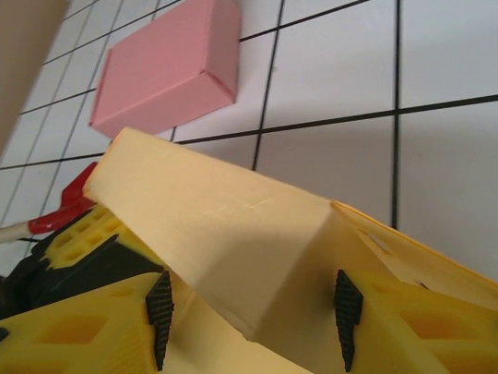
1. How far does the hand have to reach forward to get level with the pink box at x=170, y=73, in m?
0.237 m
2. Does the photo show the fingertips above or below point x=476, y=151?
below
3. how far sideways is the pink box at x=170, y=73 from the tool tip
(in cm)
6.6 cm left
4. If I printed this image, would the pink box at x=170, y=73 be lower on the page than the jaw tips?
no
